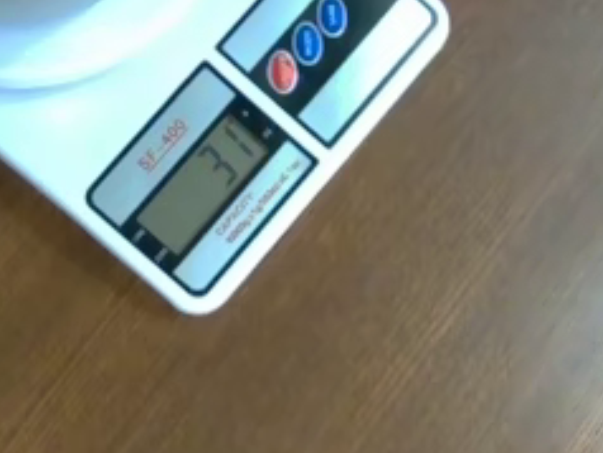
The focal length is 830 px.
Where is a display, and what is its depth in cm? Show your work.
Location: (229, 155)
Opposite edges: (158, 237), (249, 131)
Span in pixels = sqrt((249 - 158)**2 + (237 - 131)**2) = 140 px
True span ~ 5.1 cm
Depth = focal length * true span / span in pixels = 830 * 5.1 / 140 = 30.2 cm
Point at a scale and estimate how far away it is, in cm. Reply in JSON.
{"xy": [178, 99], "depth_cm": 29.6}
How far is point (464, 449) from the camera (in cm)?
30.5
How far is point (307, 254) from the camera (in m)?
0.313
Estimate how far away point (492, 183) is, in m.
0.318
